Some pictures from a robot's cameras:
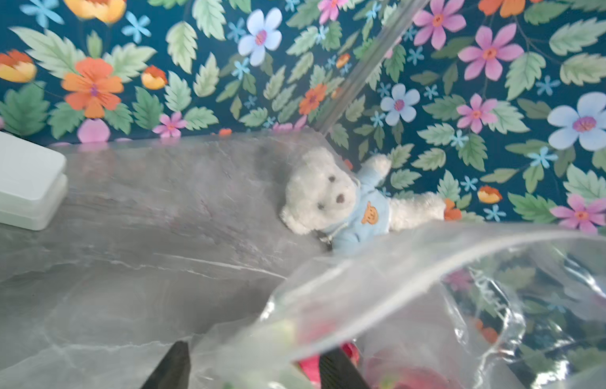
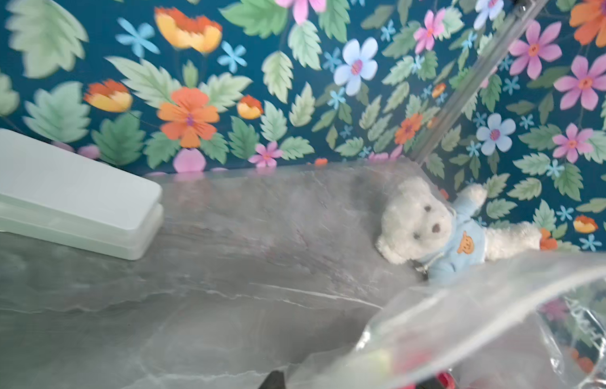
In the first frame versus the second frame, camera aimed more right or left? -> Right
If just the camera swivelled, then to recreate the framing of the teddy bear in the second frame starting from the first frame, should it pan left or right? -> Left
